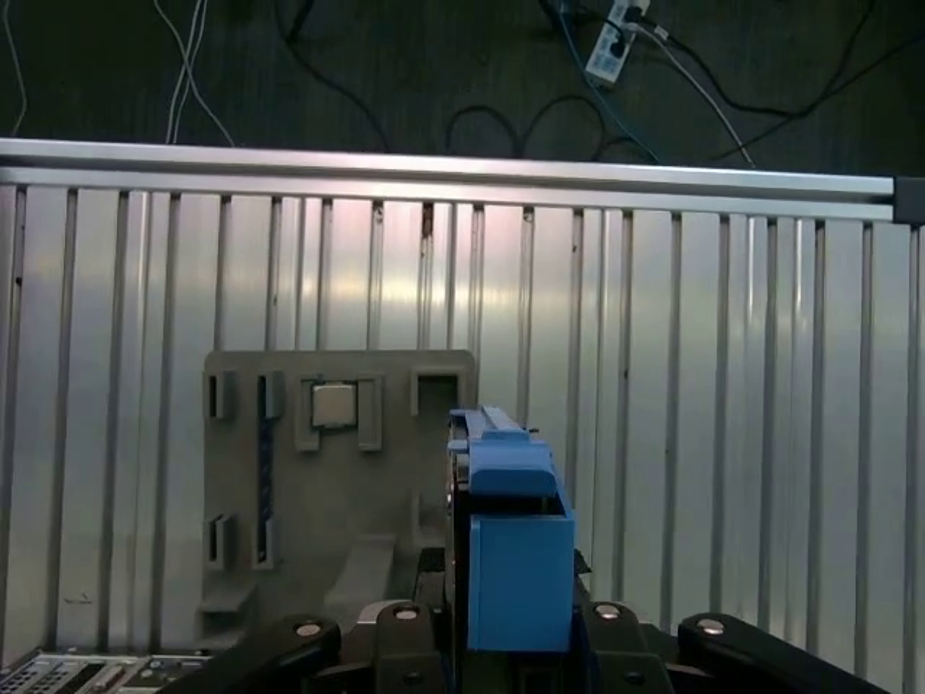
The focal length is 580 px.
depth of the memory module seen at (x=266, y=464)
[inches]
about 16.9 in
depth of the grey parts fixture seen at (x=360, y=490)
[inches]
about 17.3 in
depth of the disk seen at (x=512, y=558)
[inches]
about 4.4 in
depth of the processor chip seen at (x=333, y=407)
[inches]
about 17.0 in
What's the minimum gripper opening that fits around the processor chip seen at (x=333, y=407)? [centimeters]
about 3.2 cm
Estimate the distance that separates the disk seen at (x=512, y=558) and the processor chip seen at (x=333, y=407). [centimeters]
about 33.7 cm
